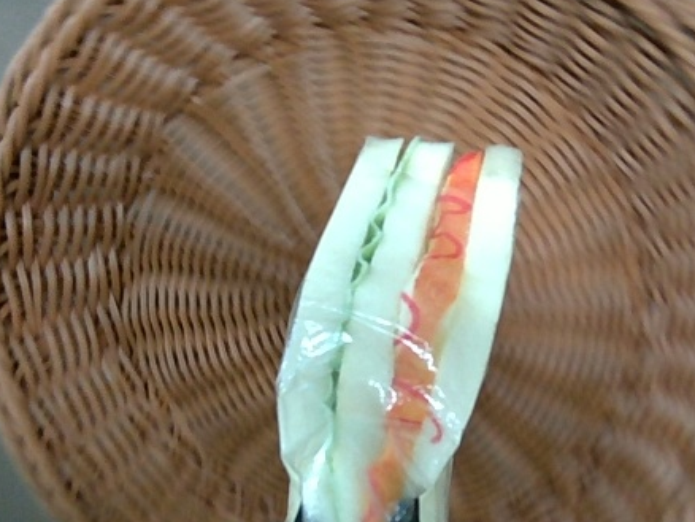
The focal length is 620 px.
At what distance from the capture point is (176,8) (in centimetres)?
22.7

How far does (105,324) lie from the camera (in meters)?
0.27

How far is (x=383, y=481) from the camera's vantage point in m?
0.13

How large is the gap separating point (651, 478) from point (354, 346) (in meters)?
0.15

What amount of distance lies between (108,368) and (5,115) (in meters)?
0.10

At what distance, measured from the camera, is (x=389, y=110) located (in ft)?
0.80

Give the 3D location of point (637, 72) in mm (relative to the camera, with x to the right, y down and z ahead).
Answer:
(97, -63, 200)

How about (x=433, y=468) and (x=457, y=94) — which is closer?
(x=433, y=468)

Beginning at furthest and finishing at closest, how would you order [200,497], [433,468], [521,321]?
1. [200,497]
2. [521,321]
3. [433,468]

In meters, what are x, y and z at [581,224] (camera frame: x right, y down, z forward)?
(0.091, -0.014, 0.234)

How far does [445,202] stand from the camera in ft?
0.49

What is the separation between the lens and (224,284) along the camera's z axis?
0.867 ft

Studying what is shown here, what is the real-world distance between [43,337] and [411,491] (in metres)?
0.18

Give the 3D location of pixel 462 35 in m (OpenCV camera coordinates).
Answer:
(0.044, -0.085, 0.235)

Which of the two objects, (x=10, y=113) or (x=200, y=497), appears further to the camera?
(x=200, y=497)

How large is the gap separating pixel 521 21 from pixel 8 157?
184 millimetres

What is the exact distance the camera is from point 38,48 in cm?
22.0

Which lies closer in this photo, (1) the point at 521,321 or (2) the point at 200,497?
(1) the point at 521,321

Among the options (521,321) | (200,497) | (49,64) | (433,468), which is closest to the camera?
(433,468)

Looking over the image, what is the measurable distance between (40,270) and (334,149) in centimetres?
12.1

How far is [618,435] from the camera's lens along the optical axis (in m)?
0.23

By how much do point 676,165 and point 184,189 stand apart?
189 mm

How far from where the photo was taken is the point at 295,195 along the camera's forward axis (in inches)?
10.07
